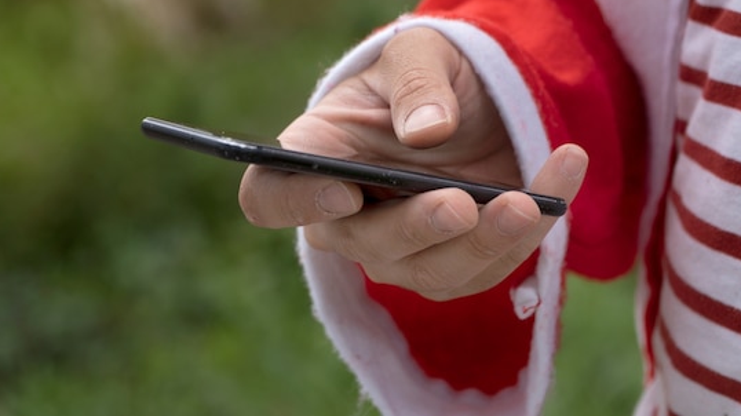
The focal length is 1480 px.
camera to the smartphone at 327,163 longer than camera to the point at 488,95?
Nope.

From where this photo was taken, how far away is the point at 583,18? Use a full sentence.
The range from the camera to the point at 583,18 is 26.1 in.

Estimate the distance from the camera to the point at 683,316. Tell me briefly.
The depth at the point at 683,316 is 23.8 in.

From this vantage point, how far off is the point at 712,94? Use a full sentence.
The z-distance from the camera to the point at 712,94 is 23.0 in.

